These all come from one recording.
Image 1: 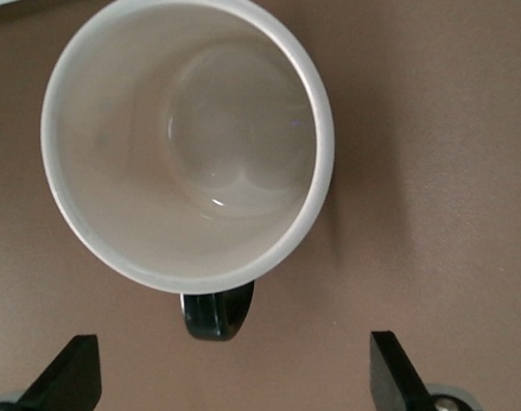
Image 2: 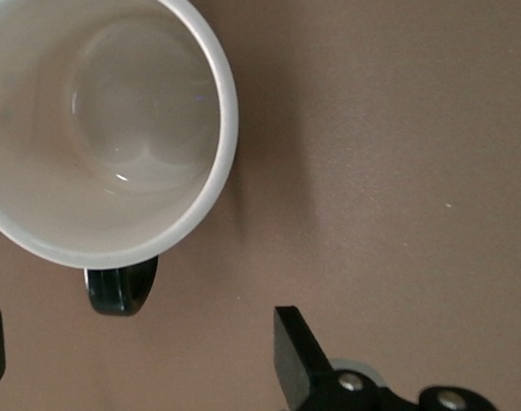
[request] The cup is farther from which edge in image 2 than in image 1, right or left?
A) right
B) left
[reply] A) right
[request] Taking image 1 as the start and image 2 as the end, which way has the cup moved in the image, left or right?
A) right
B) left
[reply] B) left
